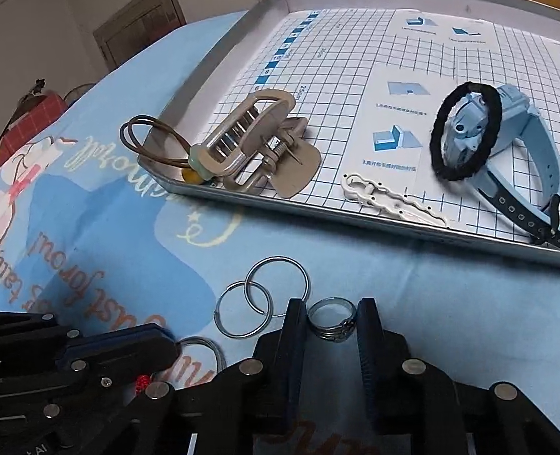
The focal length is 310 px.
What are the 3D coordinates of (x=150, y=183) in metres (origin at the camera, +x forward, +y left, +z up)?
(0.222, 0.100, 0.033)

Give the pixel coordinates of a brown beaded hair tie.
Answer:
(150, 133)

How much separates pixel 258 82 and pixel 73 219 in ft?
0.59

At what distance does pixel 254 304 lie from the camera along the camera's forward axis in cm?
13.8

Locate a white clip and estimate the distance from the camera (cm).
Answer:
[389,198], 14.6 cm

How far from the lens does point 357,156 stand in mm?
165

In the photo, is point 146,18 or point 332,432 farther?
point 146,18

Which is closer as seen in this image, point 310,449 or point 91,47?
point 310,449

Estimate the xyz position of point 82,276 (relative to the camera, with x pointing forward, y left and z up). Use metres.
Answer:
(0.167, 0.128, -0.030)

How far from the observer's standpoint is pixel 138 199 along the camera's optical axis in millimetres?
213

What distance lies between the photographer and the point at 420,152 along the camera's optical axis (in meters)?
0.15

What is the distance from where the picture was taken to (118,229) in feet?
0.63

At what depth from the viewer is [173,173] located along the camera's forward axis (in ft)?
0.63

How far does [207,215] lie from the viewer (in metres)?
0.18

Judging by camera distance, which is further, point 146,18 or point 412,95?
point 146,18

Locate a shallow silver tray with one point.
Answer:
(475, 245)

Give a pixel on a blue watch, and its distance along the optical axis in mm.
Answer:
(520,158), 127 mm

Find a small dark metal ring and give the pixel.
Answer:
(332, 318)

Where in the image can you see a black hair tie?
(465, 133)

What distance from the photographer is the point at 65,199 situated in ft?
0.67

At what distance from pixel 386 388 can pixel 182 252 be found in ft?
0.43

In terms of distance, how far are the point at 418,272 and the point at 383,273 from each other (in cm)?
1.6

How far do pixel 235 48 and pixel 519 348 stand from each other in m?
0.29
